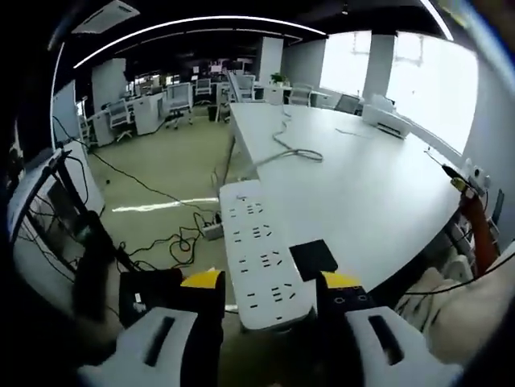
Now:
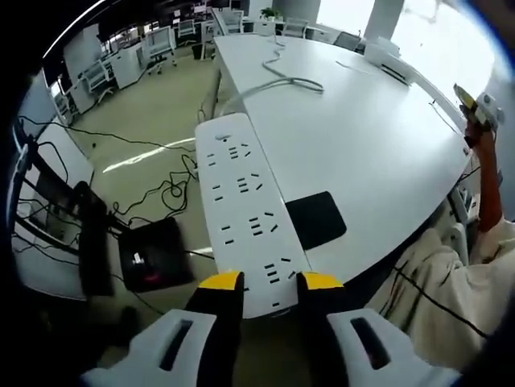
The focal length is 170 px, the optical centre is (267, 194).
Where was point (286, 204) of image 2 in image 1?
[290, 248]
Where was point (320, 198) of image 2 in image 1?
[316, 244]
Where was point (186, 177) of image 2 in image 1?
[195, 234]
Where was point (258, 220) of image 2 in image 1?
[267, 256]
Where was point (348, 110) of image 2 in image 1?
[342, 175]
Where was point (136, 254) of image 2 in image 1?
[137, 294]
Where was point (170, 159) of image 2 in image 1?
[181, 214]
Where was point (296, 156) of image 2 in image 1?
[298, 214]
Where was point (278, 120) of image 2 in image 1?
[284, 186]
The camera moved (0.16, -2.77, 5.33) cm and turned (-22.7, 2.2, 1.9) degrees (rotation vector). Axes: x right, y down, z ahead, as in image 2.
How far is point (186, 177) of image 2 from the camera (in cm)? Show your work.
Same point in image 1: (195, 234)
Lens distortion: too large to triangulate
Depth ≈ 101.7 cm
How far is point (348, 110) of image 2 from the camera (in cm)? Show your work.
Same point in image 1: (342, 175)
Lens distortion: too large to triangulate
Depth ≈ 28.0 cm
